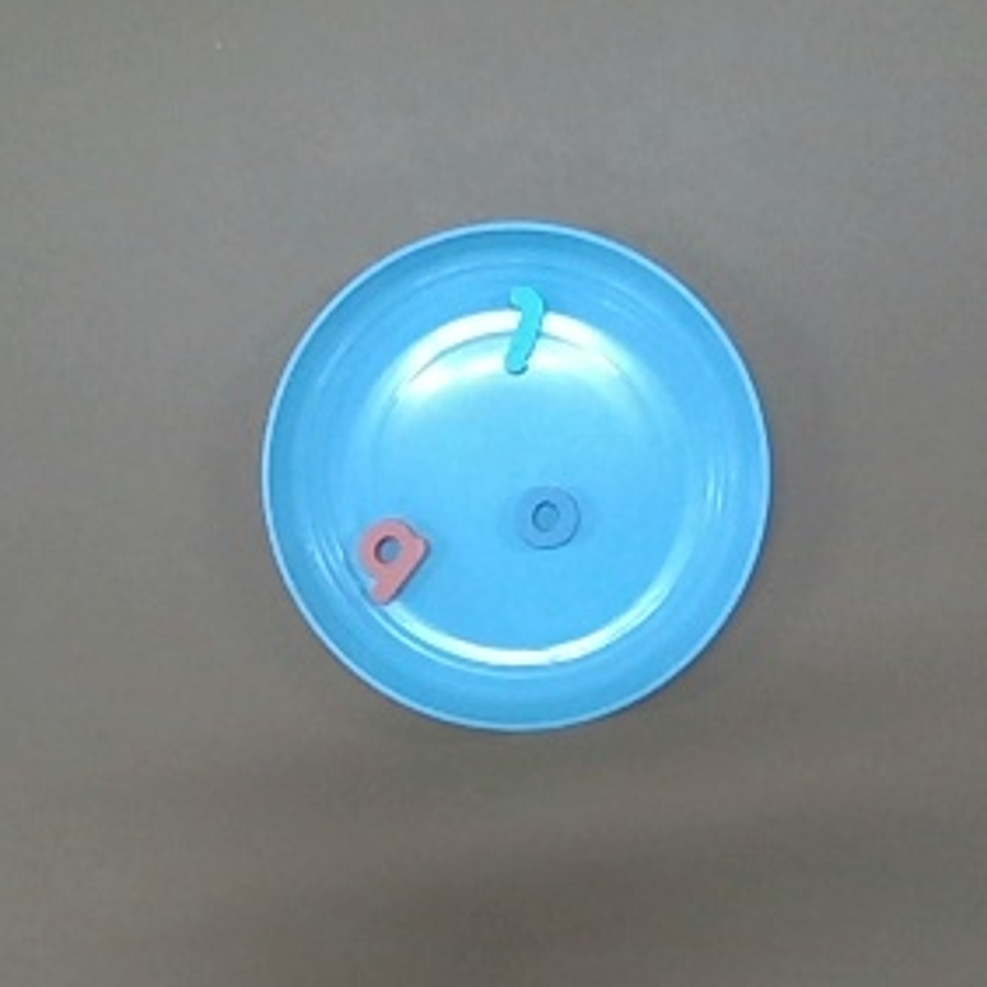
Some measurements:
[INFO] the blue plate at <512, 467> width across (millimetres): 197
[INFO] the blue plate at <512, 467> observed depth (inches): 21.5
